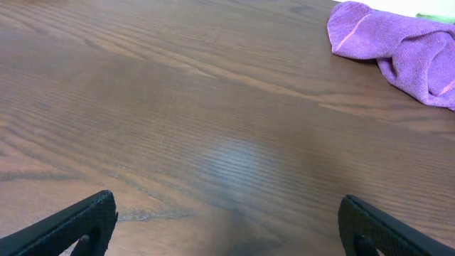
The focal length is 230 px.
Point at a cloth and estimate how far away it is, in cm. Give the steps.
Location: (409, 43)
Edges: (387, 80), (402, 16)
Size in the image = sqrt((402 - 387)^2 + (80 - 16)^2) = 66 px
True size: about 8.9 cm
Depth = focal length * true size / size in the image = 230 * 8.9 / 66 = 31.0 cm
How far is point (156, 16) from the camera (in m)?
0.40
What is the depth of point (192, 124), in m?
0.27
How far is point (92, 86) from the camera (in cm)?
28.5
